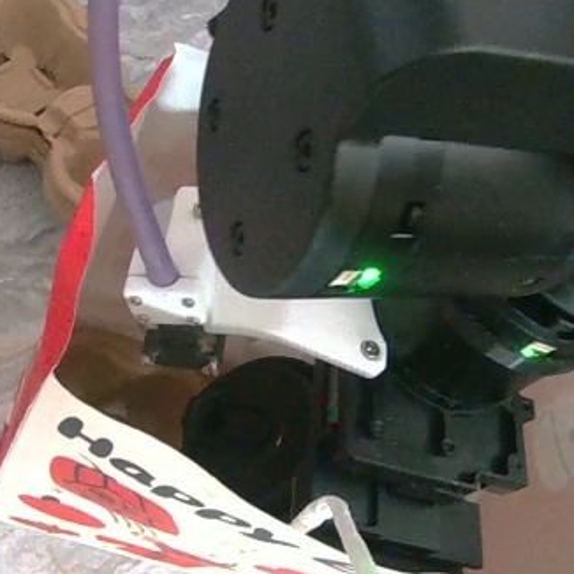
Q: Sweeping a vertical line from the image's left edge toward its right, would it reach the brown carrier at <9, 78> before the black lid at <256, 432>?
A: yes
Q: Sharing only one half of the picture, right or left, which half would mostly show the brown carrier at <9, 78>?
A: left
Q: Suppose the image is rotated 180 degrees. Which of the black lid at <256, 432> or the brown carrier at <9, 78> would end up nearer the top edge?
A: the black lid
